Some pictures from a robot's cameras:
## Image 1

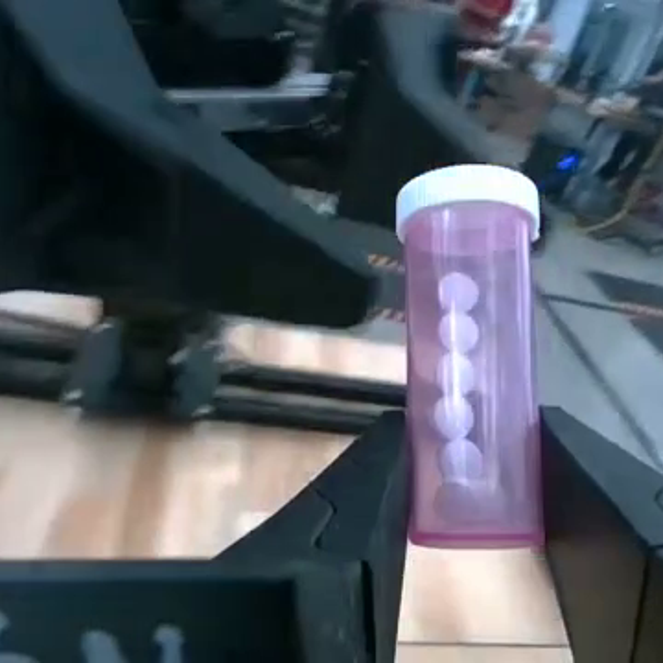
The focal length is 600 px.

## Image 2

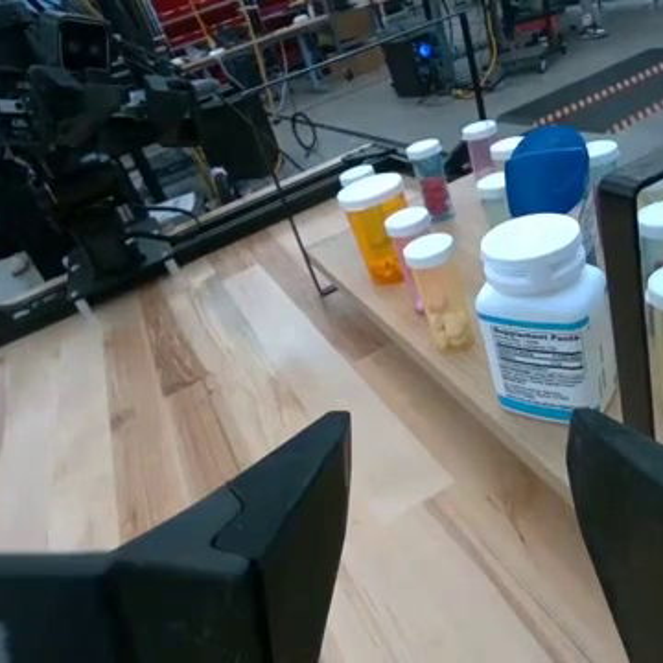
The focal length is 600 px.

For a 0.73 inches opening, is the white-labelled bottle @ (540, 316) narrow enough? No
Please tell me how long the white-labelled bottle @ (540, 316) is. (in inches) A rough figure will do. 3 inches
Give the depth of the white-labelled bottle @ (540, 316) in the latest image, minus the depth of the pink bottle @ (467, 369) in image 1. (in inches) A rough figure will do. 5 inches
